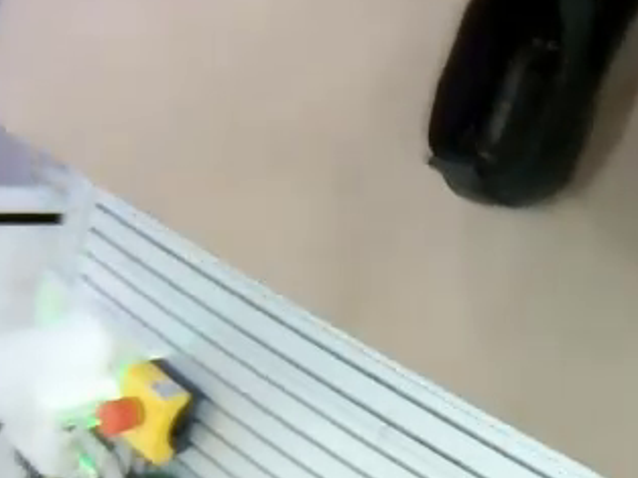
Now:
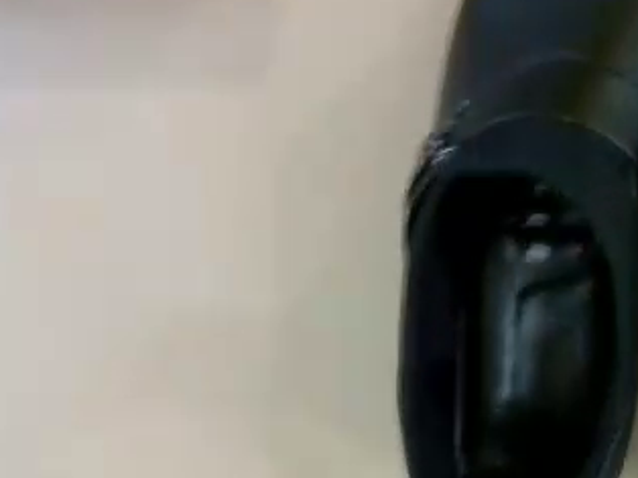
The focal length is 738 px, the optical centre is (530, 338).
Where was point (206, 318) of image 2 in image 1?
[338, 54]
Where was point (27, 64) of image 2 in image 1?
out of view
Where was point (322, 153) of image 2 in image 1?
out of view
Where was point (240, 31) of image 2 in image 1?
out of view
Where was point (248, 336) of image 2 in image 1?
[362, 70]
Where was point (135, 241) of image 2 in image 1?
out of view
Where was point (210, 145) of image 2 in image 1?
out of view
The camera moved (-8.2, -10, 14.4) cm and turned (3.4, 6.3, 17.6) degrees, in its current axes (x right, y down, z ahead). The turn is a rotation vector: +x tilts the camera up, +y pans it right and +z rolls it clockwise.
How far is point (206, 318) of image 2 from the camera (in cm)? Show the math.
Match in image 1: (338, 54)
Lens distortion: too large to triangulate
Depth ≈ 31.1 cm
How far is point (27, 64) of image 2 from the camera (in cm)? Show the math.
Match in image 1: out of view, so can't triangulate
Depth ≈ 31.6 cm
